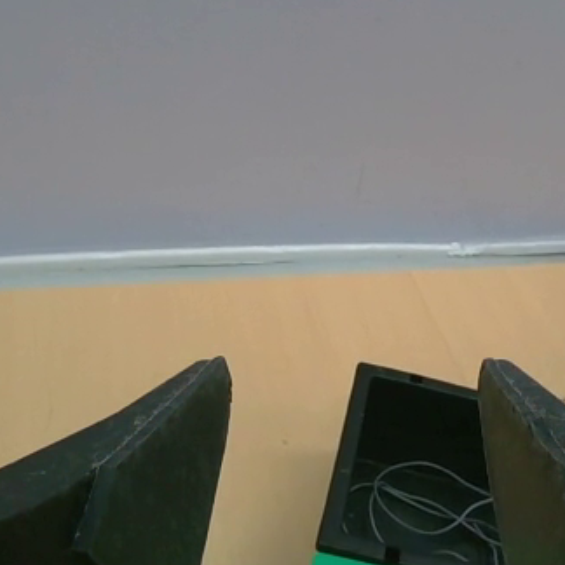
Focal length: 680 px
Left or right of the gripper: the black bin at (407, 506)?

right

If the hand keeps moving straight where it points, how far until the fingertips are level with the black bin?

3.1 in

